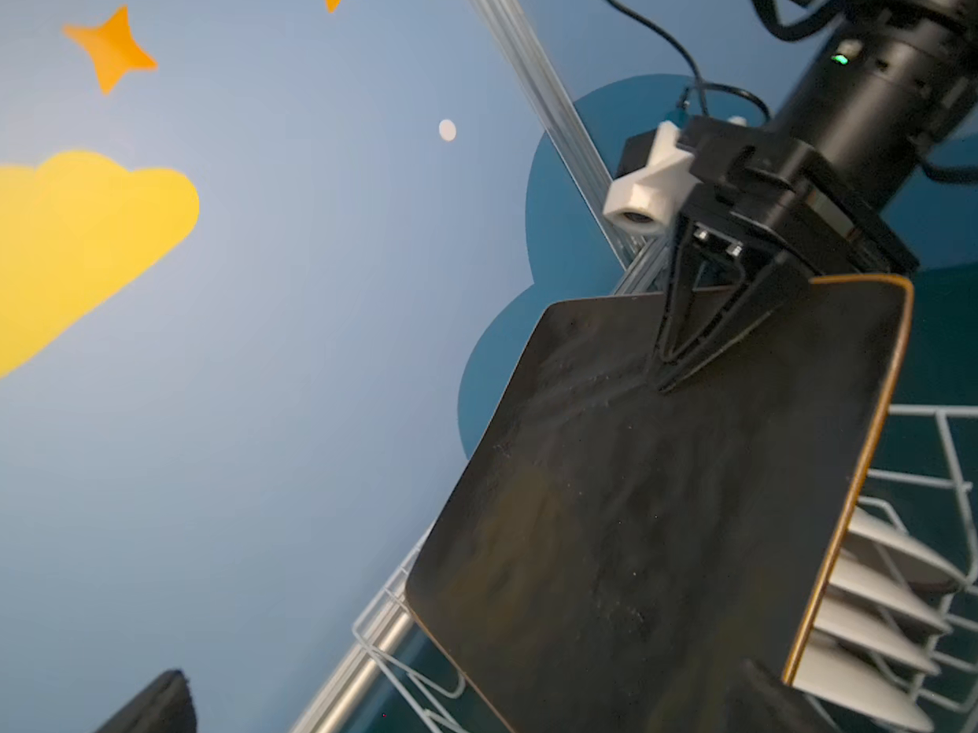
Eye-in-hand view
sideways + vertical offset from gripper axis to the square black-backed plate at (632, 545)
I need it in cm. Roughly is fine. 8 to the right, then 7 down
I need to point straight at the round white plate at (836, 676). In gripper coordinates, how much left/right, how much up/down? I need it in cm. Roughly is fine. 17 to the right, then 12 down
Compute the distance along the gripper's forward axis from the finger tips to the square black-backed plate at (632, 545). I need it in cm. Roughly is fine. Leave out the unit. 11
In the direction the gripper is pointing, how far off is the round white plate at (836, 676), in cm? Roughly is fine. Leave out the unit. 9
